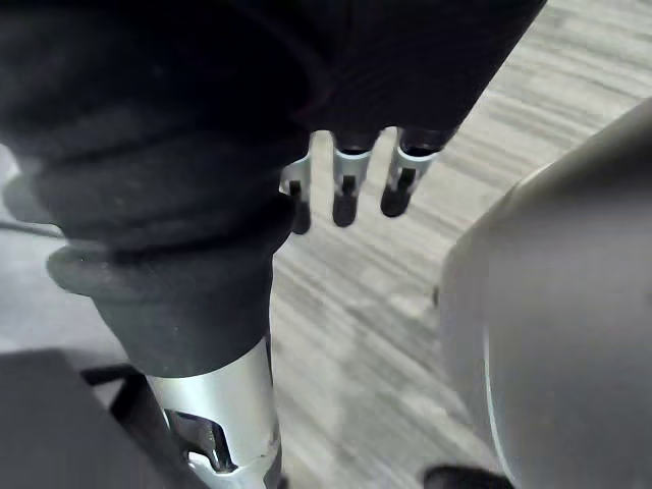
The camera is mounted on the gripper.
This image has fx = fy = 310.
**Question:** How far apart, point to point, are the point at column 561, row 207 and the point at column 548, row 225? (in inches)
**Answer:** 0.3

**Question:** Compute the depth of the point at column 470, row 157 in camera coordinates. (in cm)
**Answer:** 57.3

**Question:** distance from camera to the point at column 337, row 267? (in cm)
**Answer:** 64.6

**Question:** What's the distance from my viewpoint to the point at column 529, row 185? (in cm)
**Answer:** 14.8

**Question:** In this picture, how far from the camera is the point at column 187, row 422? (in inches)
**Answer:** 2.9

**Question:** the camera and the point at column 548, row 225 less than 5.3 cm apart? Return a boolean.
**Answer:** false

